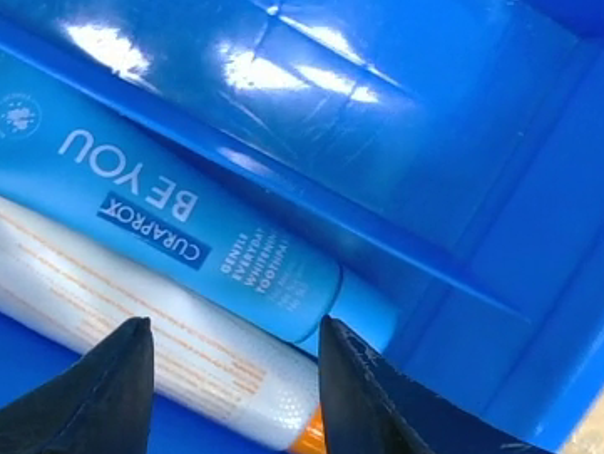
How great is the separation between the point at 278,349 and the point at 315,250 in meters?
0.032

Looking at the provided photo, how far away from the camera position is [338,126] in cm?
20.7

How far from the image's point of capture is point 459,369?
0.187 m

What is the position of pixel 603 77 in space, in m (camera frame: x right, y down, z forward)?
(0.085, -0.042, 0.195)

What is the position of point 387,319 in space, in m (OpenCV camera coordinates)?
(0.025, 0.028, 0.199)

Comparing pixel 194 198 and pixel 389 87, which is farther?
pixel 389 87

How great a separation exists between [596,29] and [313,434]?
0.477 ft

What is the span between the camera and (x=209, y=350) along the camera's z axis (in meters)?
0.191

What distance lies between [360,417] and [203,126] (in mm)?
114

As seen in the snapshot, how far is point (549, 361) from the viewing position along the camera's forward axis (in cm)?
16.1

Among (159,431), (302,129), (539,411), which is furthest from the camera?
(302,129)

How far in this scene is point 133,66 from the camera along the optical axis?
192mm

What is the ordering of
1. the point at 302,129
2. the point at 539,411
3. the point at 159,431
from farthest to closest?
the point at 302,129
the point at 159,431
the point at 539,411

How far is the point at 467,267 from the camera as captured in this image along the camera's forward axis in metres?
0.210

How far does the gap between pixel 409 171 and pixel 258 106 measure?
52 millimetres

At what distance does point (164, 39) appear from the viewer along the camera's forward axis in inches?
7.56

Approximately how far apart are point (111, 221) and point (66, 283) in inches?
0.96

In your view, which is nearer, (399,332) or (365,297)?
(365,297)

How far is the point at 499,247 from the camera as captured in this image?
0.660ft

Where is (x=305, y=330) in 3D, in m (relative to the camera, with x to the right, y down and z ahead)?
(0.001, 0.030, 0.193)

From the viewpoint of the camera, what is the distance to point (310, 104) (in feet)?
0.669

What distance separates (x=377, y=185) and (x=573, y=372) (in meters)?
0.084
